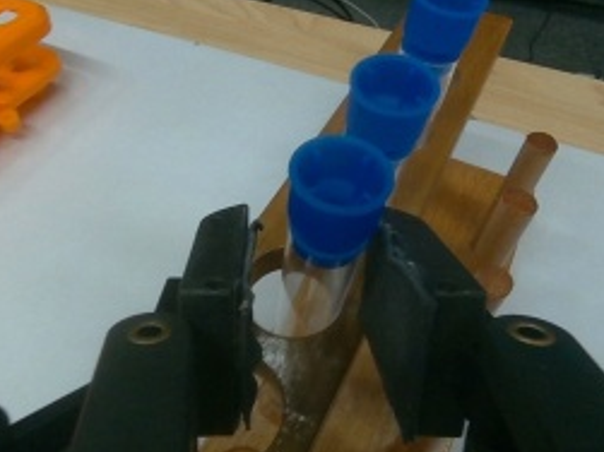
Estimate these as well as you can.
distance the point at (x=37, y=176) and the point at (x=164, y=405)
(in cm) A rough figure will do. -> 23 cm
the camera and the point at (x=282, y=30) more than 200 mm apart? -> Yes
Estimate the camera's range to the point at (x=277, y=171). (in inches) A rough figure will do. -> 10 in
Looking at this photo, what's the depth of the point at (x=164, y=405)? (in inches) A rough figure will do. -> 2 in
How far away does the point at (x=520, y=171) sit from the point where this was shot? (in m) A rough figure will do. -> 0.17 m
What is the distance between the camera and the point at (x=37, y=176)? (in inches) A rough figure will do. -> 10 in
